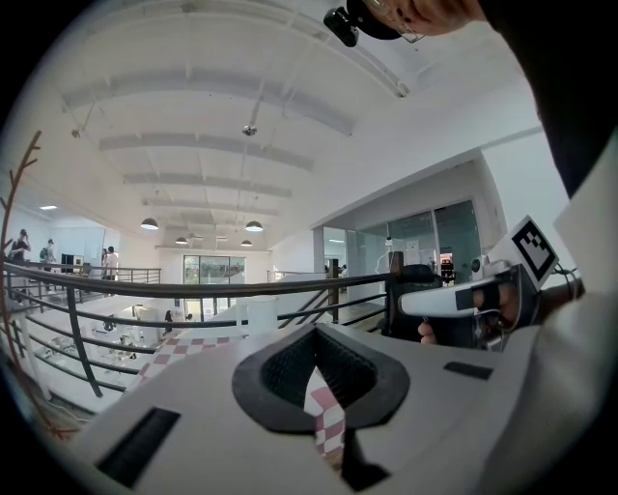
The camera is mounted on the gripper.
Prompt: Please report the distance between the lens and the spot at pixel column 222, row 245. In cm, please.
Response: 587.2 centimeters

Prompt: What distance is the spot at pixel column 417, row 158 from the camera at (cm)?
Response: 130.6 centimeters

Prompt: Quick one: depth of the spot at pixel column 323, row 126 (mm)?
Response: 2293 millimeters

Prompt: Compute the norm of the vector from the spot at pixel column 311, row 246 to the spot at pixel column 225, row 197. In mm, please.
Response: 3475 millimeters

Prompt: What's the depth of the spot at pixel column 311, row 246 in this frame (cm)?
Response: 402.2 centimeters

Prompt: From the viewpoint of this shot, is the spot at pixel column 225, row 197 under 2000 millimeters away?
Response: No

